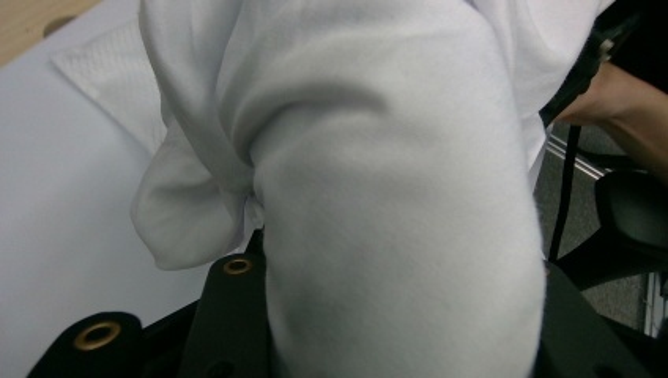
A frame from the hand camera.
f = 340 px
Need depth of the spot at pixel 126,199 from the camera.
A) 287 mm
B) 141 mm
A
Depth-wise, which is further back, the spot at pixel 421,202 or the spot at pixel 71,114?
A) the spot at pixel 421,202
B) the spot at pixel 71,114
B
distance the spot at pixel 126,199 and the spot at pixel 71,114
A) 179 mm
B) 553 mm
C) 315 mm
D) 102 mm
D
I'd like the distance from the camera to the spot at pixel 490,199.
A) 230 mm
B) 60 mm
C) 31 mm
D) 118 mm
B
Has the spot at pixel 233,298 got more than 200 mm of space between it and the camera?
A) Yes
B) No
B
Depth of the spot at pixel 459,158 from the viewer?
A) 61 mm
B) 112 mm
A
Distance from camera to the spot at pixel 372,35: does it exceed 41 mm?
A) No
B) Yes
B
